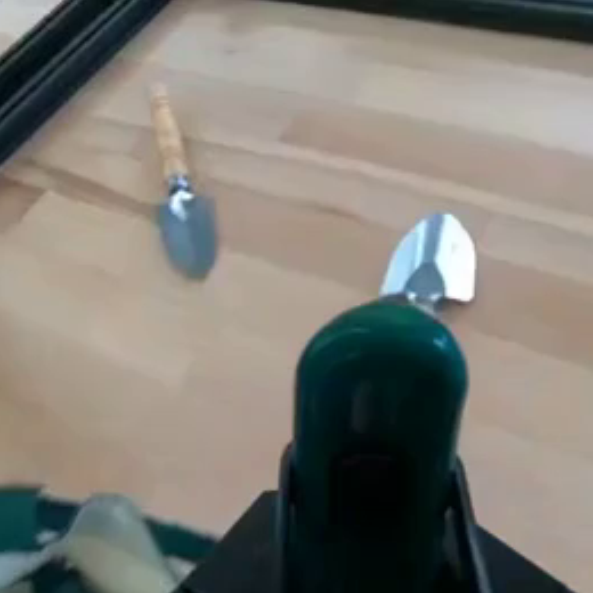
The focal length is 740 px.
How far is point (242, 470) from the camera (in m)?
0.354
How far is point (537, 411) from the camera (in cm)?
33.8
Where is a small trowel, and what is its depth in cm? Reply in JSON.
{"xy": [188, 213], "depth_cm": 45.6}
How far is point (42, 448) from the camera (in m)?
0.386
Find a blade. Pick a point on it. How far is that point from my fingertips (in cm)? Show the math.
Where the fingertips would meet: pixel (356, 526), depth ≈ 10.9 cm
Blade: pixel (432, 265), depth ≈ 39.2 cm
Forward = object depth − fingertip depth = 39.2 − 10.9 = 28.3 cm
Right of the fingertips ≈ 6.8 cm
Down from the fingertips ≈ -9.0 cm
Straight-line distance = √(forward² + right² + down²) = √(28.3² + 6.8² + (-9.0)²) = 30.5 cm
